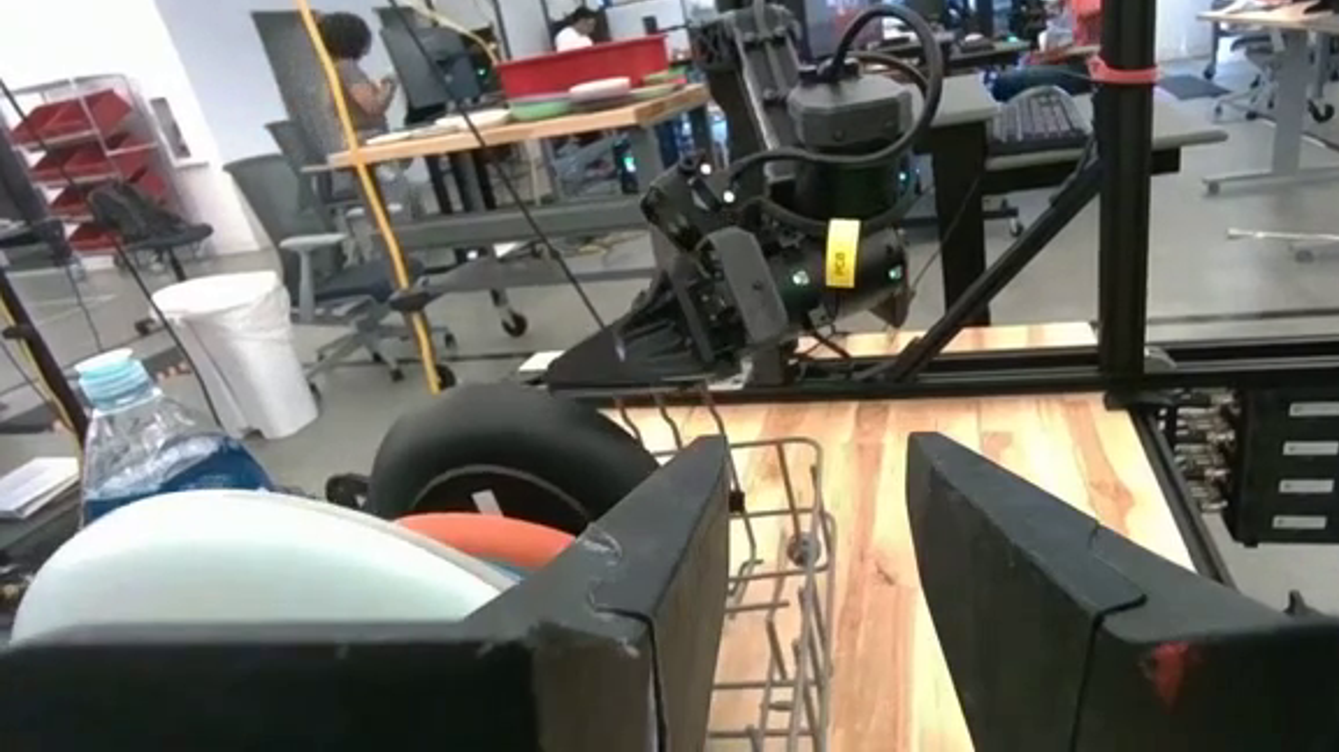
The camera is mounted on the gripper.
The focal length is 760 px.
To reach the rack at column 84, row 135, which is stationary, would the white waste bin at column 223, row 309 move closer to the camera or farther from the camera?
a: closer b: farther
Answer: b
With respect to the picture, does the rack at column 84, row 135 head down or up to reach the white waste bin at column 223, row 309?
a: down b: up
Answer: a
